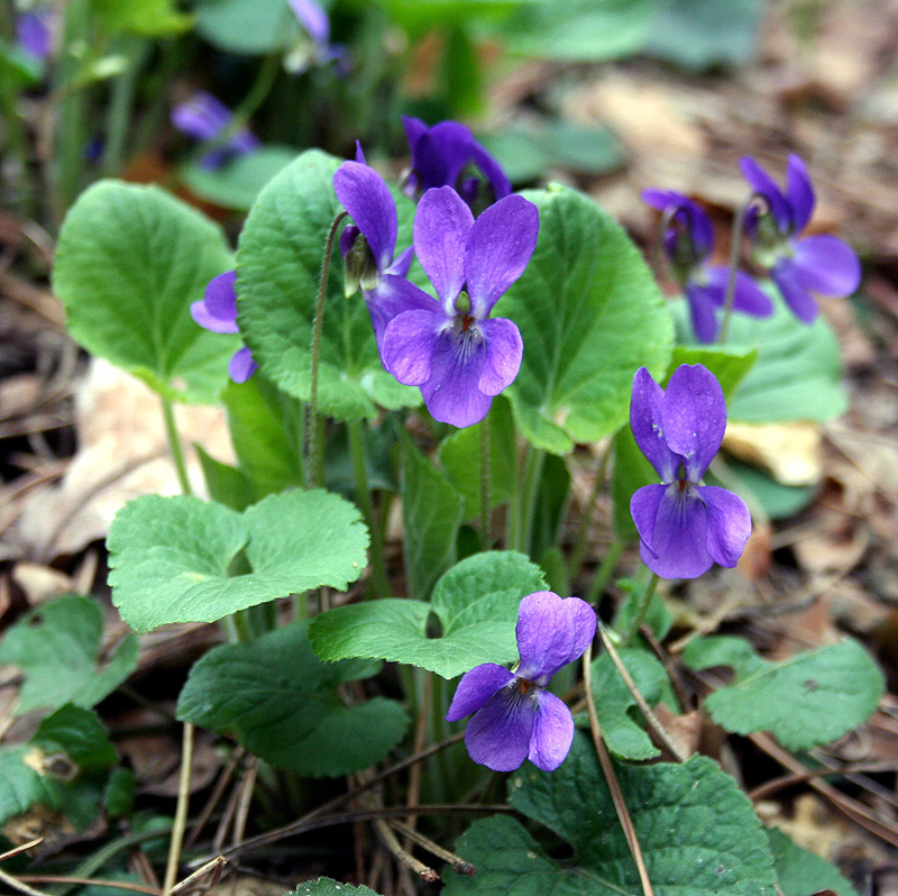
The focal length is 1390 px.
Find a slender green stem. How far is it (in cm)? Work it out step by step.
Location: (315, 362)
Edge pixels: (311, 485), (342, 211)
Apparent span = √((342 − 311)² + (485 − 211)²) = 276 px
True span ≈ 2.7 cm
Distance = focal length × true span ÷ apparent span = 1390 × 2.7 ÷ 276 = 13.6 cm
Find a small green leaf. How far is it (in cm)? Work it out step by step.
Location: (295, 292)
Edge pixels: (277, 175), (345, 418)
Apparent span = √((345 − 277)² + (418 − 175)²) = 252 px
True span ≈ 2.5 cm
Distance = focal length × true span ÷ apparent span = 1390 × 2.5 ÷ 252 = 13.8 cm
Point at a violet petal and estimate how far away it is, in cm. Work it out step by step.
Location: (442, 241)
Edge pixels: (440, 186), (447, 313)
Apparent span = √((447 − 440)² + (313 − 186)²) = 127 px
True span ≈ 1.1 cm
Distance = focal length × true span ÷ apparent span = 1390 × 1.1 ÷ 127 = 12.0 cm
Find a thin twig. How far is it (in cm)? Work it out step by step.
Location: (640, 697)
Edge pixels: (598, 620), (679, 761)
Apparent span = √((679 − 598)² + (761 − 620)²) = 163 px
True span ≈ 1.5 cm
Distance = focal length × true span ÷ apparent span = 1390 × 1.5 ÷ 163 = 12.8 cm
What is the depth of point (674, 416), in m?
0.12
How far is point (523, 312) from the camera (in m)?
0.14
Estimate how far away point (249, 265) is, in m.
0.13
